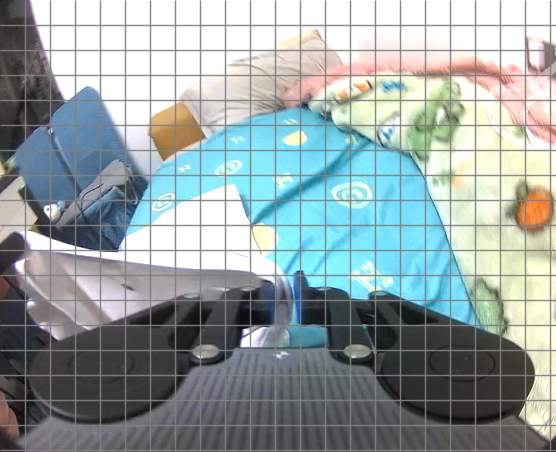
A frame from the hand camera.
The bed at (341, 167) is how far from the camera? ~54.2 centimeters.
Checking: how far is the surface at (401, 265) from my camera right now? ~31.1 centimeters.
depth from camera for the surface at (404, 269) ~30.4 centimeters.
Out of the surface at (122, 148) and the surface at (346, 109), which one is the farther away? The surface at (122, 148).
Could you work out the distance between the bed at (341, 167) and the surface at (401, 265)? ~28.8 centimeters.
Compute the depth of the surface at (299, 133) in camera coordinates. ~74.6 centimeters.
